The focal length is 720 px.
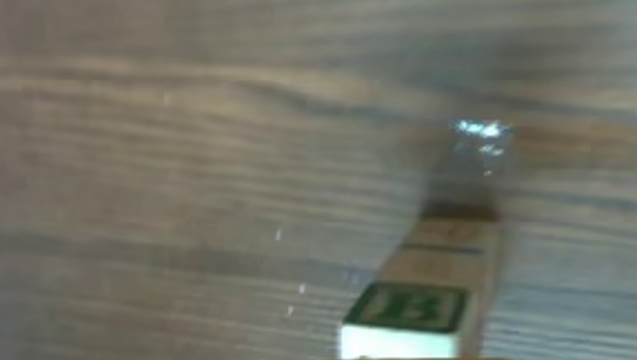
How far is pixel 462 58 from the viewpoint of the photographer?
0.797ft

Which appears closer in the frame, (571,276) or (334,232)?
(571,276)

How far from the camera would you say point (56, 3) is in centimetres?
29.1

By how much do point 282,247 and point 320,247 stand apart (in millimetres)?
15

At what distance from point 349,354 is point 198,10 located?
0.148 meters

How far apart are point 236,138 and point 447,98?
8.2cm

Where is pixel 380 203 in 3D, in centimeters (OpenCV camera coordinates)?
(2.4, 0.9, 26.6)

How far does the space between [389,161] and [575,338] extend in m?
0.095

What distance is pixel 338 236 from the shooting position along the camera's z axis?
0.275 metres

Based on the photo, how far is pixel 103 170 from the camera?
0.302 meters

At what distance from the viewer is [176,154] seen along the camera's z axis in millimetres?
289

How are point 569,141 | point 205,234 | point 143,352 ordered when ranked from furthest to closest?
point 143,352 > point 205,234 > point 569,141

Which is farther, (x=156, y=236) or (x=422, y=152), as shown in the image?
(x=156, y=236)

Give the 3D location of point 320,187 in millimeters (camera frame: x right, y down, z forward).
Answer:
(2, 3, 272)

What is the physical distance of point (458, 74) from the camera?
245 millimetres

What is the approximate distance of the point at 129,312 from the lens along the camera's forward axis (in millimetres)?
314

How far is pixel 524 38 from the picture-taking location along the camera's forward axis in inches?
9.22

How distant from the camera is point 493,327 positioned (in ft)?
0.860

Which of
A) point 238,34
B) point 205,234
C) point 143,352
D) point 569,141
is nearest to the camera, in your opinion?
point 569,141

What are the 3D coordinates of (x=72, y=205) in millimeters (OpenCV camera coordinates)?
(-97, 10, 311)

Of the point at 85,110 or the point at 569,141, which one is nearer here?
the point at 569,141

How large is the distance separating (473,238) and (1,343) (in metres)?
0.221

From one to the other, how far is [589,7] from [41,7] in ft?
0.665
